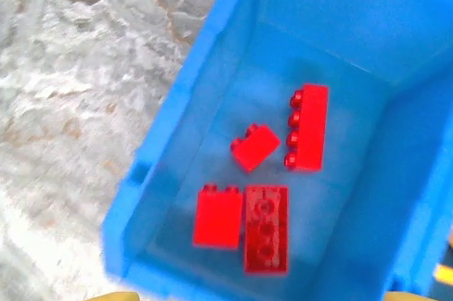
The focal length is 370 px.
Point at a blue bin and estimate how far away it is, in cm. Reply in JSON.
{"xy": [424, 62], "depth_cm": 25.7}
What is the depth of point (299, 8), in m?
0.262
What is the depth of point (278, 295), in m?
0.284
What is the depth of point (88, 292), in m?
0.275
